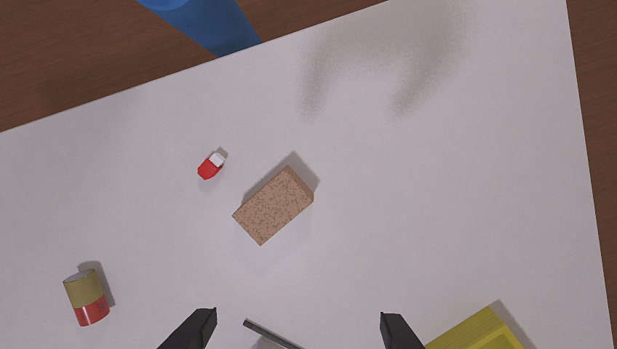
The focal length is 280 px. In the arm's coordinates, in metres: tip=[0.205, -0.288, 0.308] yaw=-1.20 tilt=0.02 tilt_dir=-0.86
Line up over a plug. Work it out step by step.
Plug: pixel (211, 166)
Going straight down, the gripper lands at: (308, 197)
Offset right in the image ≈ -0.112 m
Offset up in the image ≈ 0.041 m
Image right, in the arm's axes = (cos(yaw), sin(yaw)) = (cos(-1.20), sin(-1.20)) = (0.362, -0.932)
Image up, in the arm's axes = (-sin(yaw), cos(yaw)) = (0.932, 0.362)
Move = offset right * image right + offset up * image up = -0.112 * (0.362, -0.932) + 0.041 * (0.932, 0.362) = (-0.002, 0.119) m
New position = tip + move = (0.205, -0.288) + (-0.002, 0.119) = (0.203, -0.169) m
Length of the move = sqrt((-0.002)^2 + 0.119^2) = 0.119 m
Lined up to begin with (within 0.02 m)? 0.119 >= 0.02, so no
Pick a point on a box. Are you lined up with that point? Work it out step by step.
Box: pixel (273, 205)
Going straight down, the gripper lands at: (308, 197)
Offset right in the image ≈ -0.038 m
Offset up in the image ≈ 0.002 m
Image right, in the arm's axes = (cos(yaw), sin(yaw)) = (cos(-1.20), sin(-1.20)) = (0.362, -0.932)
Image up, in the arm's axes = (-sin(yaw), cos(yaw)) = (0.932, 0.362)
Move = offset right * image right + offset up * image up = -0.038 * (0.362, -0.932) + 0.002 * (0.932, 0.362) = (-0.012, 0.036) m
New position = tip + move = (0.205, -0.288) + (-0.012, 0.036) = (0.193, -0.252) m
Length of the move = sqrt((-0.012)^2 + 0.036^2) = 0.038 m
Lined up (within 0.02 m)? 0.038 >= 0.02, so no
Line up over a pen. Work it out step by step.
Pen: pixel (269, 335)
Going straight down, the gripper lands at: (308, 197)
Offset right in the image ≈ -0.053 m
Offset up in the image ≈ -0.190 m
Image right, in the arm's axes = (cos(yaw), sin(yaw)) = (cos(-1.20), sin(-1.20)) = (0.362, -0.932)
Image up, in the arm's axes = (-sin(yaw), cos(yaw)) = (0.932, 0.362)
Move = offset right * image right + offset up * image up = -0.053 * (0.362, -0.932) + (-0.190) * (0.932, 0.362) = (-0.196, -0.019) m
New position = tip + move = (0.205, -0.288) + (-0.196, -0.019) = (0.009, -0.307) m
Length of the move = sqrt((-0.196)^2 + (-0.019)^2) = 0.197 m
Lined up to begin with (within 0.02 m)? 0.197 >= 0.02, so no
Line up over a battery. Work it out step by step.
Battery: pixel (86, 297)
Going straight down, the gripper lands at: (308, 197)
Offset right in the image ≈ -0.275 m
Offset up in the image ≈ -0.119 m
Image right, in the arm's axes = (cos(yaw), sin(yaw)) = (cos(-1.20), sin(-1.20)) = (0.362, -0.932)
Image up, in the arm's axes = (-sin(yaw), cos(yaw)) = (0.932, 0.362)
Move = offset right * image right + offset up * image up = -0.275 * (0.362, -0.932) + (-0.119) * (0.932, 0.362) = (-0.210, 0.213) m
New position = tip + move = (0.205, -0.288) + (-0.210, 0.213) = (-0.005, -0.075) m
Length of the move = sqrt((-0.210)^2 + 0.213^2) = 0.299 m
Lined up to begin with (within 0.02 m)? 0.299 >= 0.02, so no
